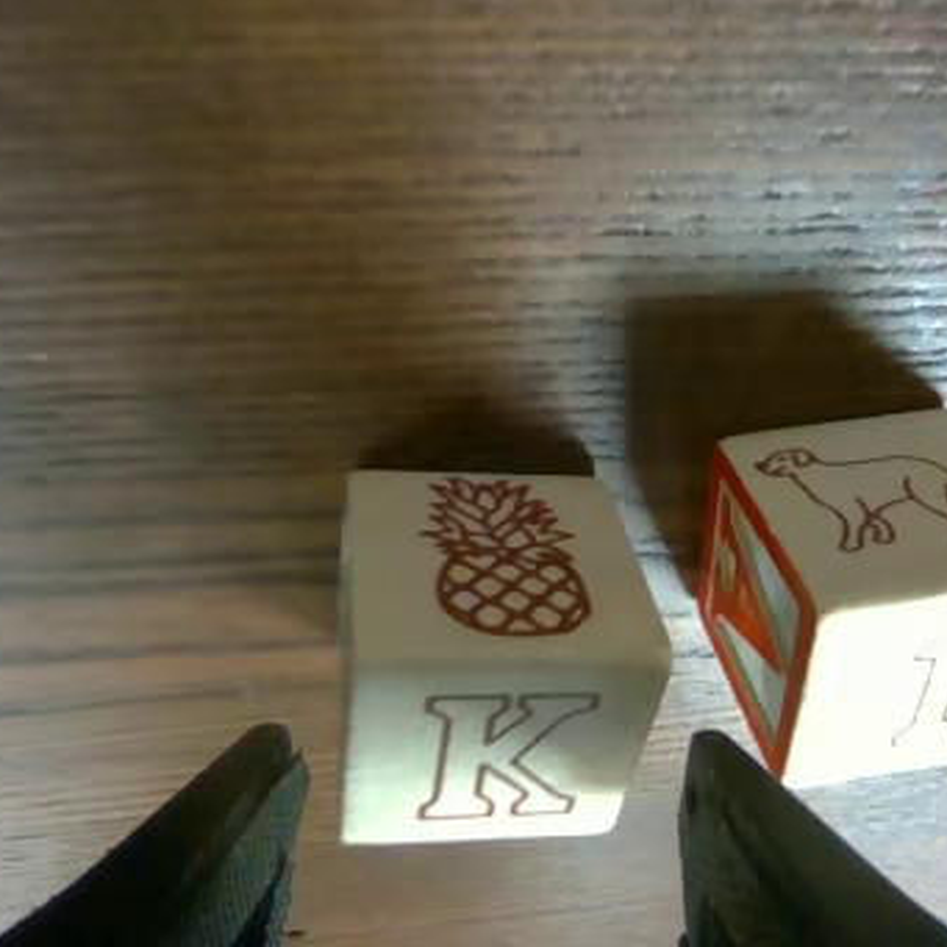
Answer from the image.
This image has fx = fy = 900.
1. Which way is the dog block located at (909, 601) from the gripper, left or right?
right
